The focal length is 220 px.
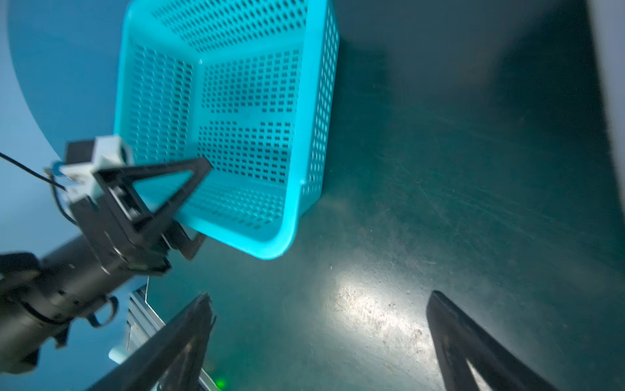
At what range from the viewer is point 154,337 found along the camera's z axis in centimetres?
7.0

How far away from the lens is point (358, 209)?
0.808 feet

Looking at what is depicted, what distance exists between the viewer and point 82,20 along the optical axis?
1.195ft

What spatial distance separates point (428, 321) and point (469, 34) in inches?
8.91

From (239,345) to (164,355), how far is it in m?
0.337

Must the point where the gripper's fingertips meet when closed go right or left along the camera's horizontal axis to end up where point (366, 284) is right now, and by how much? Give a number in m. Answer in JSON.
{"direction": "right", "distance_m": 0.060}

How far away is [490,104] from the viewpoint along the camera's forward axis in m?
0.188

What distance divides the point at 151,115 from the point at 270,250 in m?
0.300

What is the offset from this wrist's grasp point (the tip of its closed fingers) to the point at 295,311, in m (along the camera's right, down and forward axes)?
(-0.022, 0.106, 0.193)

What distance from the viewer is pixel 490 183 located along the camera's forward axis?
0.613ft

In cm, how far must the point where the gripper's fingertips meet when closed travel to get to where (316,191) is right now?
16.2

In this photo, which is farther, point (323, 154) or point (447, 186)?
point (323, 154)

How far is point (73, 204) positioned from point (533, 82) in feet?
1.231

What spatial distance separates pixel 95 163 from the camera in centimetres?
19.8

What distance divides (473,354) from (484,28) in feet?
0.777

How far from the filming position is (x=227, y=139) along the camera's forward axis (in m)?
0.345

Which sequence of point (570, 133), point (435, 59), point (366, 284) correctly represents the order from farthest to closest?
point (366, 284) > point (435, 59) > point (570, 133)

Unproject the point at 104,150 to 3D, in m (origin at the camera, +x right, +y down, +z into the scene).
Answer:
(-0.195, -0.030, 0.205)

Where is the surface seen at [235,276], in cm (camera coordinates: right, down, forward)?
(-12.2, 13.6, 34.7)

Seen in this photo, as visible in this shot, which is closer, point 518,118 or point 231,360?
point 518,118

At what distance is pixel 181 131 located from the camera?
37.0cm

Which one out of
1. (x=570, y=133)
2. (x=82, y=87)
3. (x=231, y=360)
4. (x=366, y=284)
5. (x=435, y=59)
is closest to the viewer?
(x=570, y=133)

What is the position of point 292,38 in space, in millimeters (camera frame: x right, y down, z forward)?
(-25, -172, 276)

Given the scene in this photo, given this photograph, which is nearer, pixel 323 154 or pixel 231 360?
pixel 323 154

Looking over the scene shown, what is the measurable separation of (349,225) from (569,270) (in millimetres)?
174

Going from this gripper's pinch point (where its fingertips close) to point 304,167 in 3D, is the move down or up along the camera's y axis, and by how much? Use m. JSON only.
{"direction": "up", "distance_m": 0.063}

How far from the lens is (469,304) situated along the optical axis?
7.59 inches
